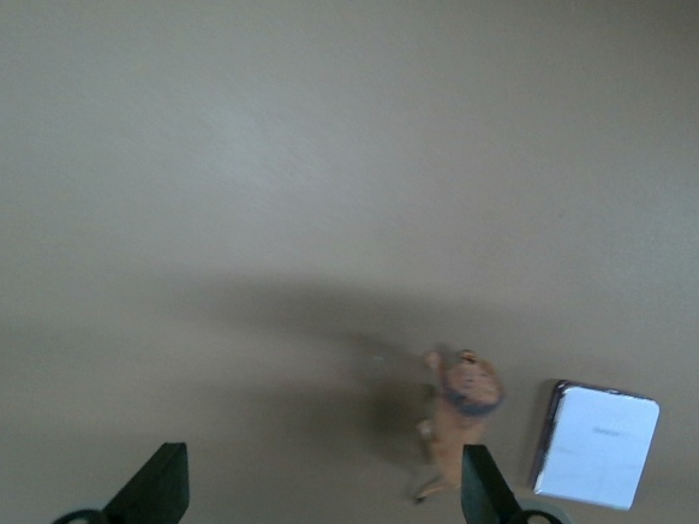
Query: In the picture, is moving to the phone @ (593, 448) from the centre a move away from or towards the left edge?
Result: away from
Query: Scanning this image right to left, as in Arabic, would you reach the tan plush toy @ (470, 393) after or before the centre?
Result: before
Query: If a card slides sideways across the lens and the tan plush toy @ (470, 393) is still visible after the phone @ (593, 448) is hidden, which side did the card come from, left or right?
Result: right
